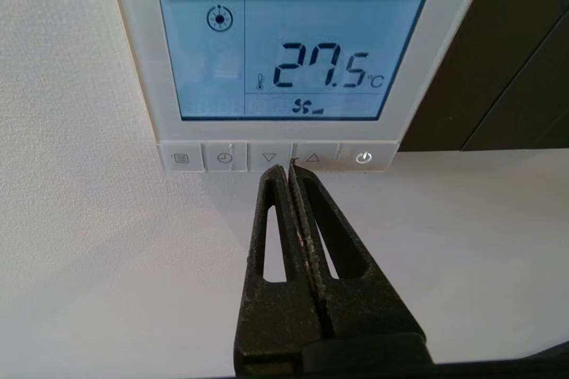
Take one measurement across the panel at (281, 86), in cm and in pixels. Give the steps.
True size: about 8.2 cm
Edges: (141, 86), (429, 86)
Apparent size = 429 - 141 = 288 px
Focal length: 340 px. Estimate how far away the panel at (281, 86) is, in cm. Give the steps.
Distance = focal length * true size / apparent size = 340 * 8.2 / 288 = 9.7 cm
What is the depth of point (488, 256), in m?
0.236
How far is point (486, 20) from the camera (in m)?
0.092
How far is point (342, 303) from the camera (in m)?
0.075
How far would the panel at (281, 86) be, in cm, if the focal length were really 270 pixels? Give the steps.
Distance = focal length * true size / apparent size = 270 * 8.2 / 288 = 7.7 cm
